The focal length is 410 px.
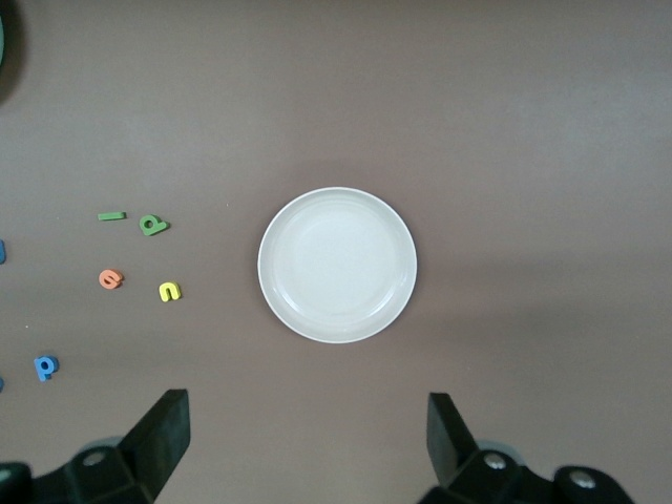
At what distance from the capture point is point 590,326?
1.782 feet

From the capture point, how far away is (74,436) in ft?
1.892

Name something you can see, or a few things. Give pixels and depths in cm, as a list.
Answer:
- beige plate (337,265): 52.7 cm

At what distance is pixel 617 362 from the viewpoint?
1.808 feet

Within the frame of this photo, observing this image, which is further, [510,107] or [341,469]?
[341,469]

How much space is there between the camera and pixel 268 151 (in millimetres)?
510

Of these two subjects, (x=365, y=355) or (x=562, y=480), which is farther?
(x=365, y=355)

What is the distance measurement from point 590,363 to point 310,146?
478 millimetres

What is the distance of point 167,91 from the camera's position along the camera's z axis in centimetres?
49.9

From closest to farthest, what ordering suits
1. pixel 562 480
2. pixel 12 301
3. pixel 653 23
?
1. pixel 562 480
2. pixel 653 23
3. pixel 12 301

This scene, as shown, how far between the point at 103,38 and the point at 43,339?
40.4 cm

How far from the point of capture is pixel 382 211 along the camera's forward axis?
1.644ft

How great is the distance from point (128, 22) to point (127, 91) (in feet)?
0.264

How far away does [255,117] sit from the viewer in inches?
19.82

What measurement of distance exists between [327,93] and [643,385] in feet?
1.903

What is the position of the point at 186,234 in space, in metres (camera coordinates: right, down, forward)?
(-0.198, -0.025, 0.527)

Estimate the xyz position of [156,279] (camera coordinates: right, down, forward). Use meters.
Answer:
(-0.241, 0.035, 0.537)

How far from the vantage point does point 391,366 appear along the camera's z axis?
1.820 feet
